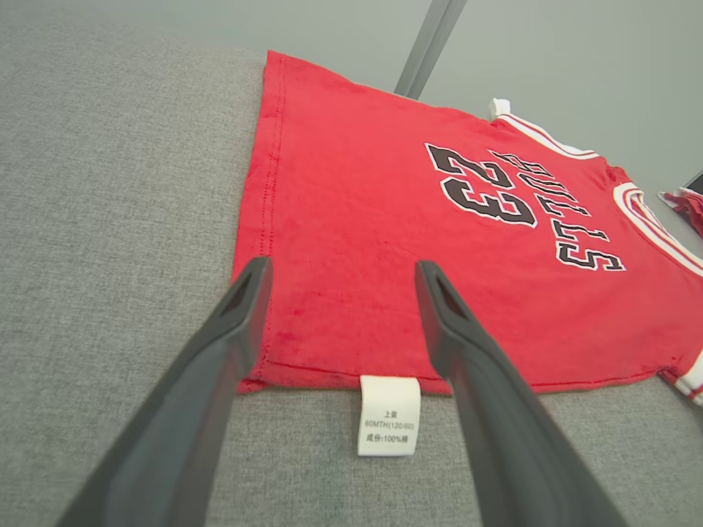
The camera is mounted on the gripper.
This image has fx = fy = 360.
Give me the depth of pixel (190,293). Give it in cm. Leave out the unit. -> 15.2
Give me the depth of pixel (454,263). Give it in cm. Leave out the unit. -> 21.7
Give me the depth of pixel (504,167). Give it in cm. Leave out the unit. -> 33.7
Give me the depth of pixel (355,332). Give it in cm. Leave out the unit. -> 16.3
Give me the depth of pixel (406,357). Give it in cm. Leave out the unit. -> 16.4
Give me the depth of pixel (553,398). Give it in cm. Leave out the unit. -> 19.1
